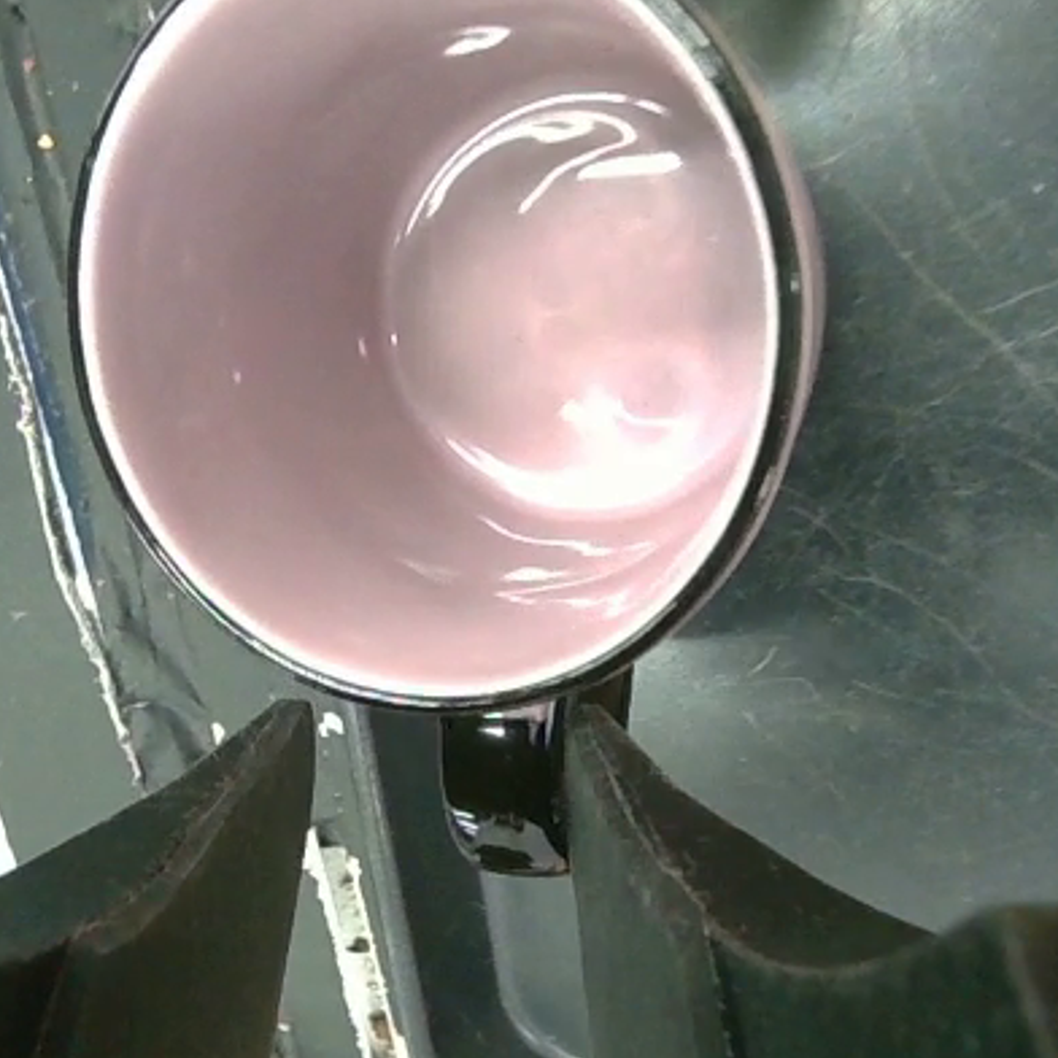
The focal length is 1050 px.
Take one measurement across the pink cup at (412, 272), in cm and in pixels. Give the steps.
Actual span: about 8.4 cm
Endpoints: (150, 38), (733, 559)
Apparent span = sqrt((733 - 150)^2 + (559 - 38)^2) = 782 px
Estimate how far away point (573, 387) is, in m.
0.159
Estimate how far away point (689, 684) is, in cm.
20.7
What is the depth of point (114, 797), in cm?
26.8
